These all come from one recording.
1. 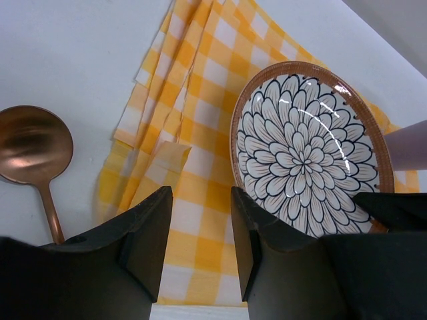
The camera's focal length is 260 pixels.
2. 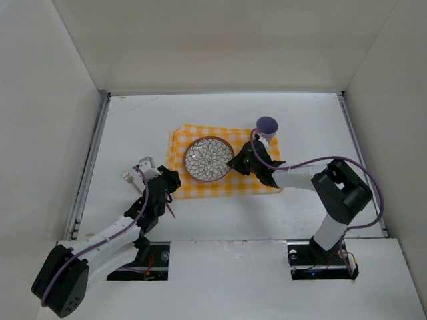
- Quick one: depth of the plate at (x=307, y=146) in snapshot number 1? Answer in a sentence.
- It's about 0.301 m away.
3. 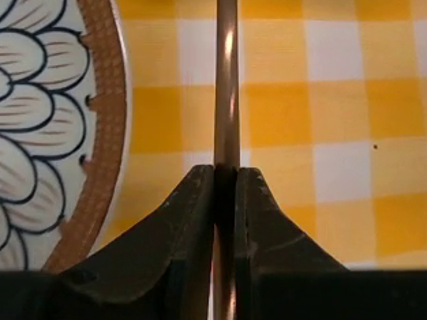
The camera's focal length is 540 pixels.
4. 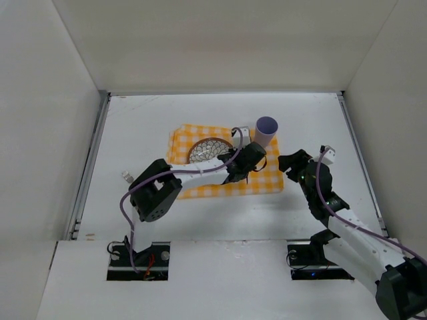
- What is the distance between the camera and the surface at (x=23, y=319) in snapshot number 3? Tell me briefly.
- About 0.034 m.
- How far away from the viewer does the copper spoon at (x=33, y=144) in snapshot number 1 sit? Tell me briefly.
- 0.164 m.
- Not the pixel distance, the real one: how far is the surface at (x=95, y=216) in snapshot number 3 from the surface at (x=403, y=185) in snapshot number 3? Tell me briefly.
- Somewhere around 0.126 m.
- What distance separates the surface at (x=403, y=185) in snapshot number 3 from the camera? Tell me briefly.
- 0.221 m.
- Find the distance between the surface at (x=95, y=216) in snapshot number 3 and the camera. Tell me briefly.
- 0.178 m.
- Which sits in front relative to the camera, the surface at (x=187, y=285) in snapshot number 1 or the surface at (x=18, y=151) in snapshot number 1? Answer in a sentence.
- The surface at (x=18, y=151) in snapshot number 1 is closest.
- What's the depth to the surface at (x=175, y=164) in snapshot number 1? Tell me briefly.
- Maybe 0.173 m.
